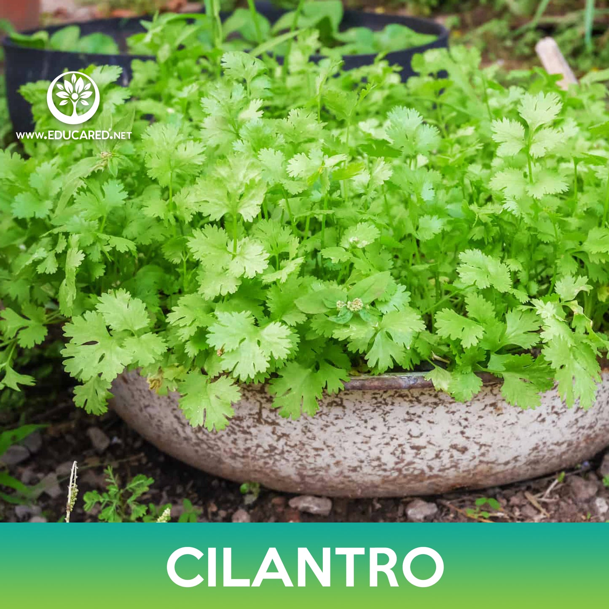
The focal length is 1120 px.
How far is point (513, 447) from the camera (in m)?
0.816
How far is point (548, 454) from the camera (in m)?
0.839
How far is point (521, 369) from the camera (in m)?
0.730
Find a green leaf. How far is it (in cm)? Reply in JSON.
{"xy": [248, 343], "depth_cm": 69.2}
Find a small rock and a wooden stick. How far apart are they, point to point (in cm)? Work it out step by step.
Small rock: at (312, 505), depth ≈ 87.8 cm
Wooden stick: at (555, 61), depth ≈ 122.4 cm
Offset in the image plane ≈ 50.1 cm
Depth offset = 122.4 - 87.8 = 34.6 cm
Straight-line distance = √(offset in the image plane² + depth offset²) = √(50.1² + 34.6²) = 60.9 cm
